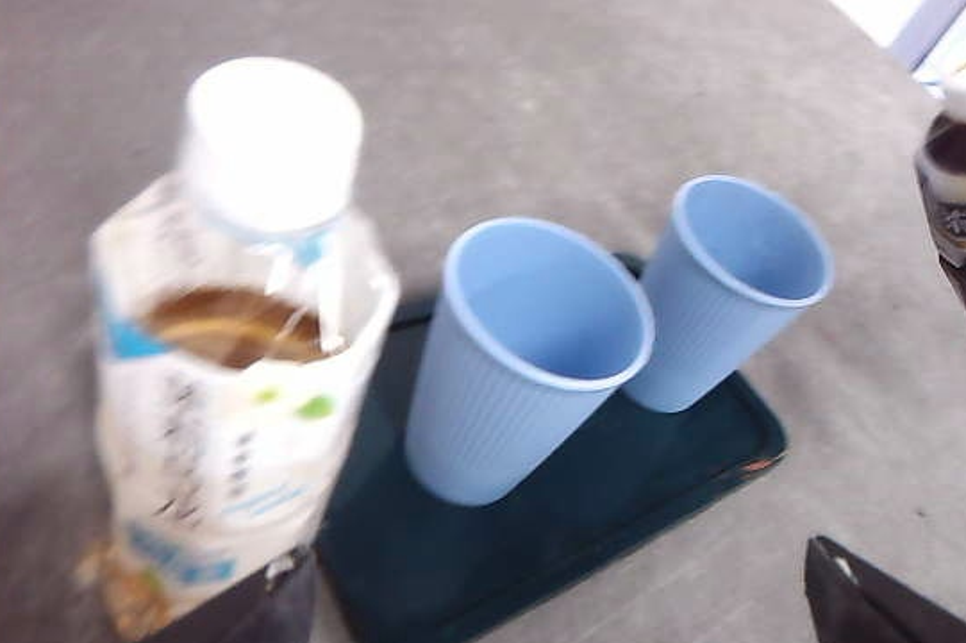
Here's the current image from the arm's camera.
Q1. Fingertips to the bottle at (247, 284): how far in cm? A rough figure will do.
A1. About 9 centimetres from the bottle at (247, 284).

Q2. Fingertips to the white cap at (274, 129): how far in cm? A rough figure will do.
A2. About 10 centimetres from the white cap at (274, 129).

